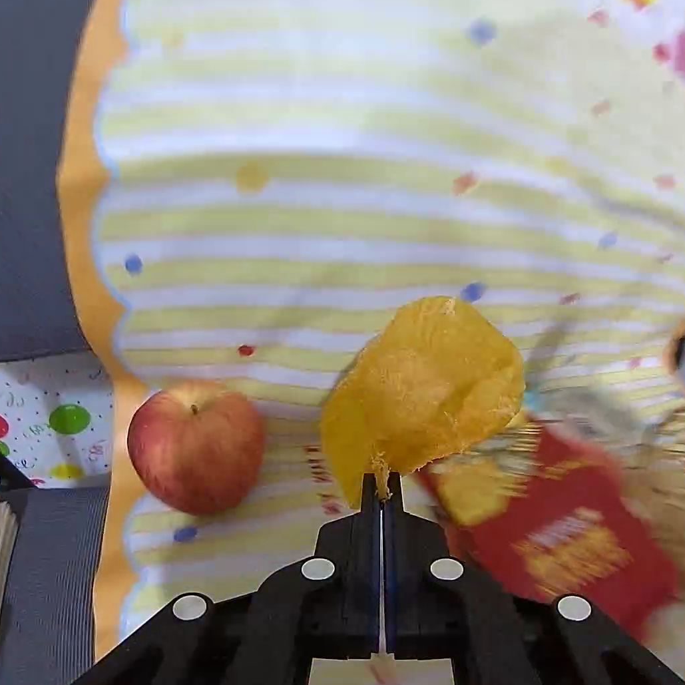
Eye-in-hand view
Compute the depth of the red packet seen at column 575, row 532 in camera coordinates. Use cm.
around 16.8 cm
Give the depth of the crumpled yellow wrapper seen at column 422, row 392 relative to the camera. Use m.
around 0.132 m
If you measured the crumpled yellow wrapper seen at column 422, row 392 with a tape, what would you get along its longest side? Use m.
around 0.074 m
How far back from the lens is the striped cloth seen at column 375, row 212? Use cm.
around 19.3 cm
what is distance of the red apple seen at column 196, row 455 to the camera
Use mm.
around 185 mm
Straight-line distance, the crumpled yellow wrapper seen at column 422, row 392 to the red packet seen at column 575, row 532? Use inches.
around 4.3 in
